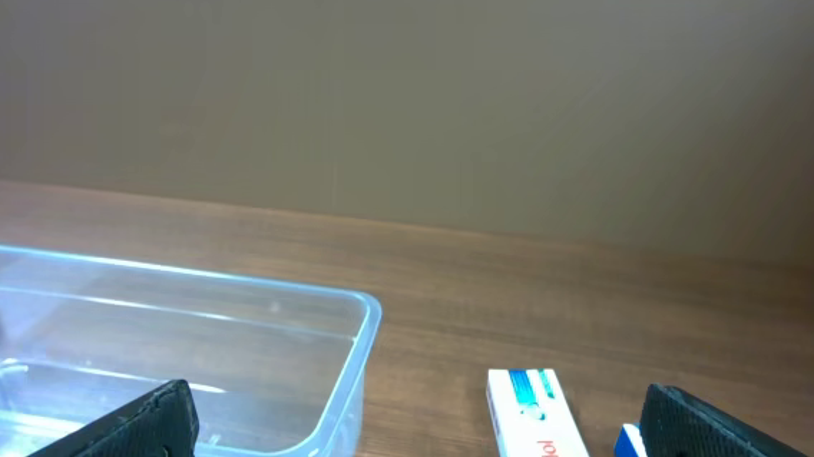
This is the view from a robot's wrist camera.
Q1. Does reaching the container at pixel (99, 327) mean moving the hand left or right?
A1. left

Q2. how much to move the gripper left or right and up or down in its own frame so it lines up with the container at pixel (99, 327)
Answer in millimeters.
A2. 237 to the left and 124 down

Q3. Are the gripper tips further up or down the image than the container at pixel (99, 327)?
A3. down

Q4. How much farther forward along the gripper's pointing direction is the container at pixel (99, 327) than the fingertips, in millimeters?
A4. 196

